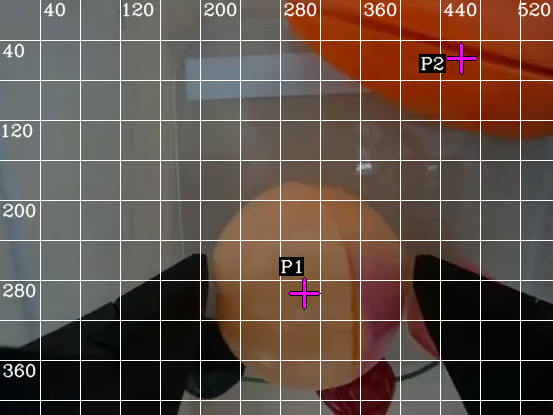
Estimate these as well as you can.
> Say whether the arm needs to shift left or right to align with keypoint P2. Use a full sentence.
Keypoint P2 lies to the gripper's right.
